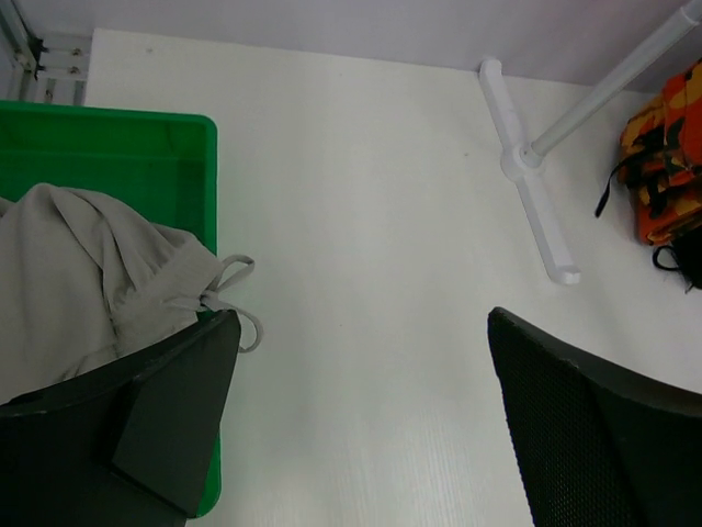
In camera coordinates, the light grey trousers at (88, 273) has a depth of 32 cm.
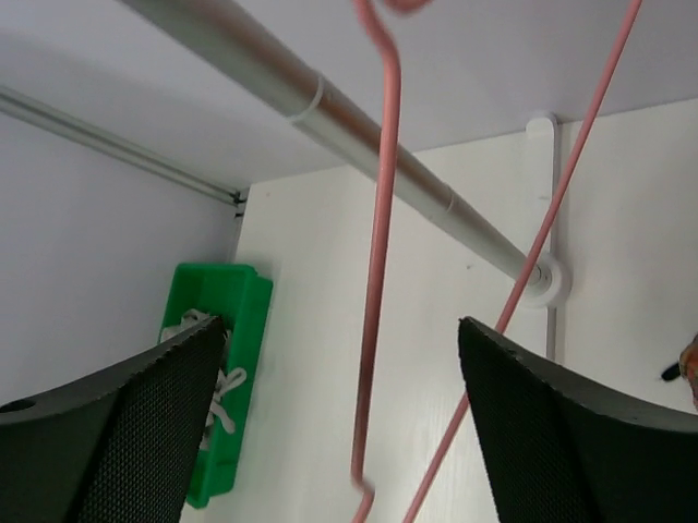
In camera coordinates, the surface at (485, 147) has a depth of 52 cm.
